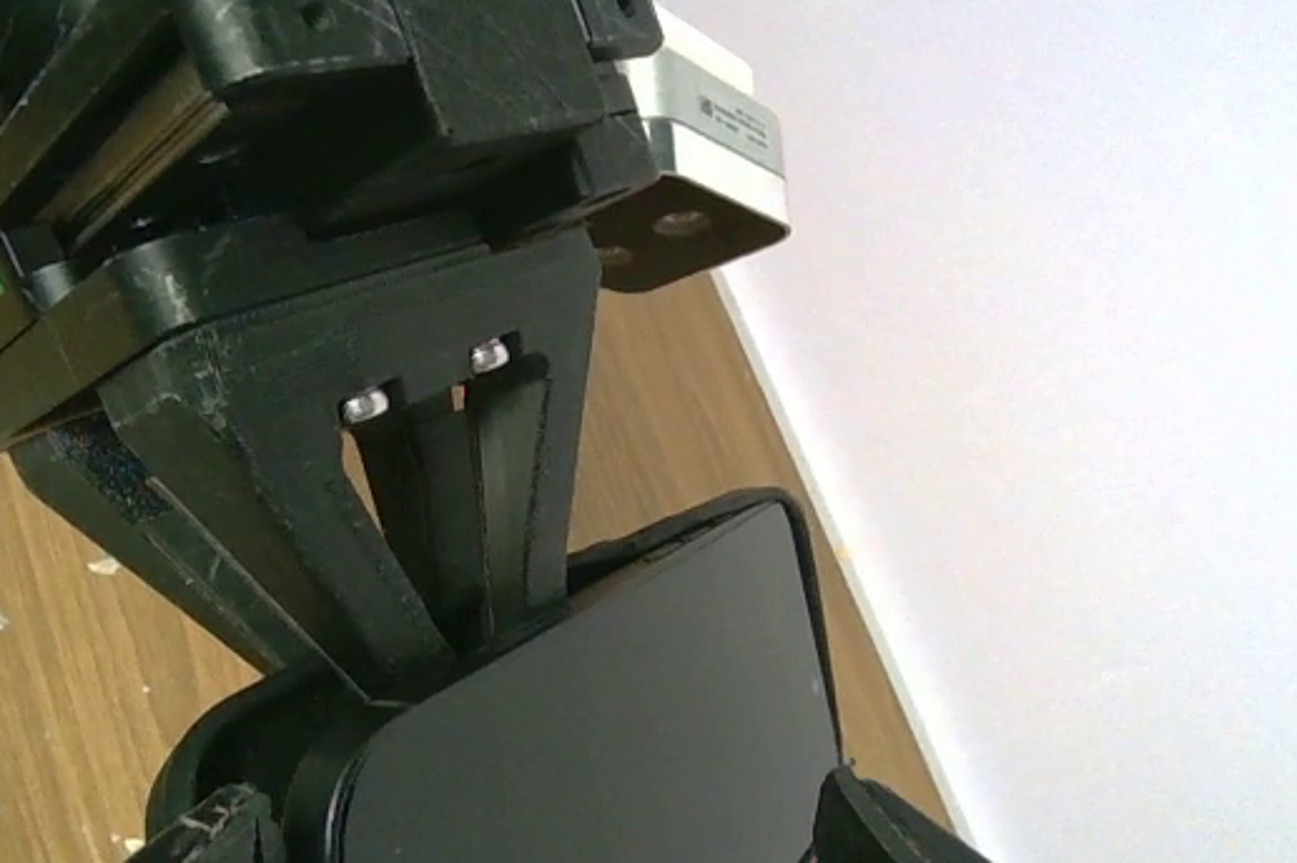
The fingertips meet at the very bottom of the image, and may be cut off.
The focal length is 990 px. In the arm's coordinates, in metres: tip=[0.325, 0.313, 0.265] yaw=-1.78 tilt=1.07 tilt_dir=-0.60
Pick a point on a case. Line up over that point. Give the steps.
Case: pixel (232, 761)
Going straight down, the gripper lands at: (461, 860)
Error right in the picture ≈ -0.024 m
Error up in the picture ≈ 0.010 m
Picture right, in the arm's axes = (cos(yaw), sin(yaw)) = (cos(-1.78), sin(-1.78)) = (-0.208, -0.978)
Picture up, in the arm's axes = (-sin(yaw), cos(yaw)) = (0.978, -0.208)
Move = error right × picture right + error up × picture up = -0.024 × (-0.208, -0.978) + 0.010 × (0.978, -0.208) = (0.015, 0.021) m
New position = tip + move = (0.325, 0.313) + (0.015, 0.021) = (0.340, 0.334) m
Length of the move = √(0.015² + 0.021²) = 0.026 m
Lined up before the move (within 0.02 m)? 0.026 ≥ 0.02, so no
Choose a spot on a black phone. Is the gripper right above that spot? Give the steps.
Black phone: pixel (595, 824)
Going straight down, the gripper lands at: (461, 860)
Error right in the picture ≈ 0.027 m
Error up in the picture ≈ 0.008 m
Picture right, in the arm's axes = (cos(yaw), sin(yaw)) = (cos(-1.78), sin(-1.78)) = (-0.208, -0.978)
Picture up, in the arm's axes = (-sin(yaw), cos(yaw)) = (0.978, -0.208)
Move = error right × picture right + error up × picture up = 0.027 × (-0.208, -0.978) + 0.008 × (0.978, -0.208) = (0.002, -0.028) m
New position = tip + move = (0.325, 0.313) + (0.002, -0.028) = (0.327, 0.285) m
Length of the move = √(0.002² + (-0.028)²) = 0.028 m
Lined up (within 0.02 m)? 0.028 ≥ 0.02, so no
